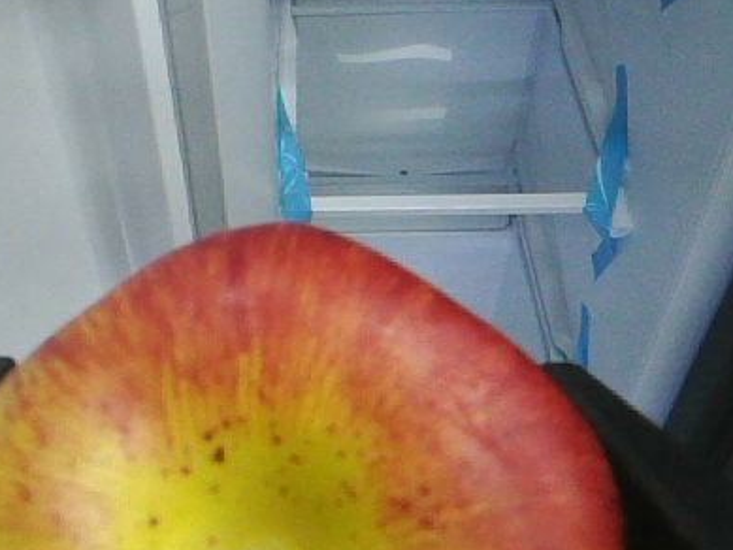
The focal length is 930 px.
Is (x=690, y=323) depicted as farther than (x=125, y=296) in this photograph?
Yes

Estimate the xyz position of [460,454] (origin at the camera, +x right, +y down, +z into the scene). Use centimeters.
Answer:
(0.8, 1.6, 8.8)

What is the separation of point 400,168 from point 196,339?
1.14m

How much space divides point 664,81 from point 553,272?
0.33 metres

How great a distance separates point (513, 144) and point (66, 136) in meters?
0.84

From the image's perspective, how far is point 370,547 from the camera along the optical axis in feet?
0.28

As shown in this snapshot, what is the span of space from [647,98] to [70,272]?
52.4 cm

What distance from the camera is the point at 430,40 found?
1.08 metres

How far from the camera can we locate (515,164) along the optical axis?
3.896ft

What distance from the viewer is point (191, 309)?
9.2cm

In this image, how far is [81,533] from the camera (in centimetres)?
8.2

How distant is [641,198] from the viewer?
0.81m

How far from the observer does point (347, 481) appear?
8.7cm

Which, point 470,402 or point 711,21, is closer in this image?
point 470,402

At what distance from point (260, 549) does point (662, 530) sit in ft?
0.12

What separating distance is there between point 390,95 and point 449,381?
1062 mm

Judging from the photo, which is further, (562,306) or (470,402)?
(562,306)

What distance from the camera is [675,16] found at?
2.386 ft

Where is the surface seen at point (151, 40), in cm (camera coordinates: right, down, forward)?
(-9.0, -9.8, 37.7)

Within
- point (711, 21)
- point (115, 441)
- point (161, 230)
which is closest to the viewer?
point (115, 441)

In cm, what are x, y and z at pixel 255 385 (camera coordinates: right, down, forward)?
(-1.1, 1.0, 8.8)

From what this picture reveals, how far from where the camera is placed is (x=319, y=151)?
3.882 feet

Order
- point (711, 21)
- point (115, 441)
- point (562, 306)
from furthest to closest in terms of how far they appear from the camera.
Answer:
point (562, 306) > point (711, 21) > point (115, 441)
